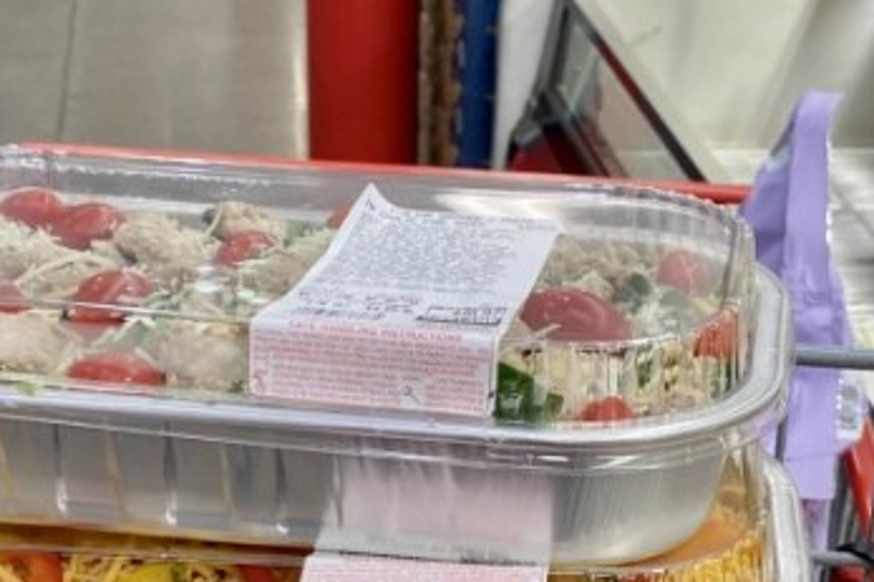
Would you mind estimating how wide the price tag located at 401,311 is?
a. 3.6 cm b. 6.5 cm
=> b.
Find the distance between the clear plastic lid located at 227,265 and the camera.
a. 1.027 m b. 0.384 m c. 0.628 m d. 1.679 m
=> c.
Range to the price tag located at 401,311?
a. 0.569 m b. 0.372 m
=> a.
